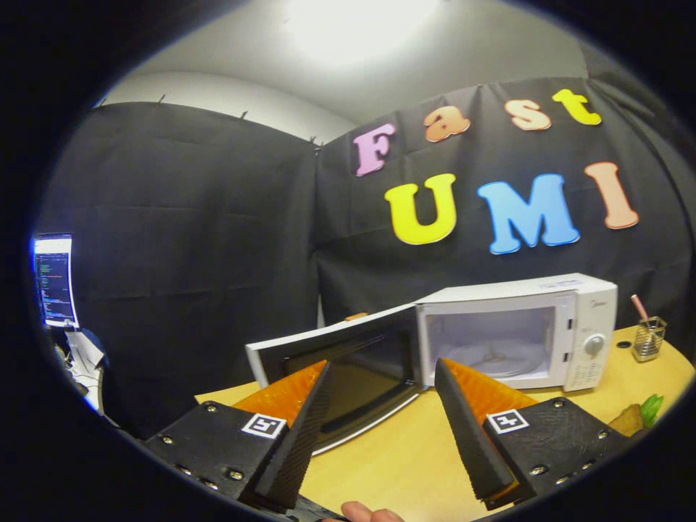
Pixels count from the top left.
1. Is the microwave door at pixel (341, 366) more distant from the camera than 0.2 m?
yes
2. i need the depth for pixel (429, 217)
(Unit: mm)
899
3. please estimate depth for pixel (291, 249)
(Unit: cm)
117.2
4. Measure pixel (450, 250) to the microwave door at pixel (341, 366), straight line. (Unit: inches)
27.3
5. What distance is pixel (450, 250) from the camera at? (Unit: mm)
836
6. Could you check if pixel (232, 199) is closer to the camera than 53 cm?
no
